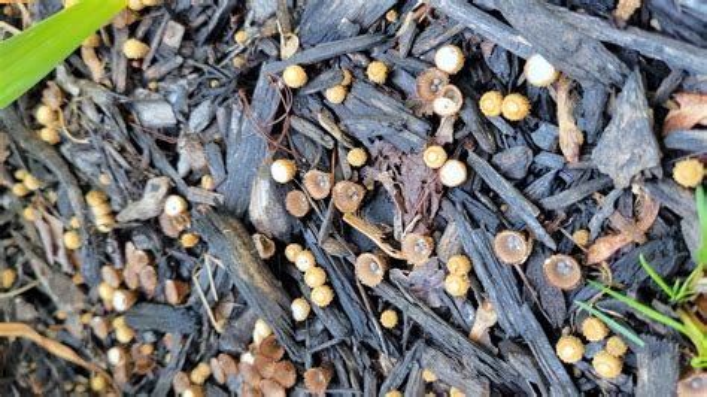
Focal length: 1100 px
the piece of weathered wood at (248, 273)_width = 0.8 cm
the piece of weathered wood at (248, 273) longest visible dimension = 3.9 cm
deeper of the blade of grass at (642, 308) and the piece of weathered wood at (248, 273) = the piece of weathered wood
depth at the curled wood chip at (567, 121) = 20.3 cm
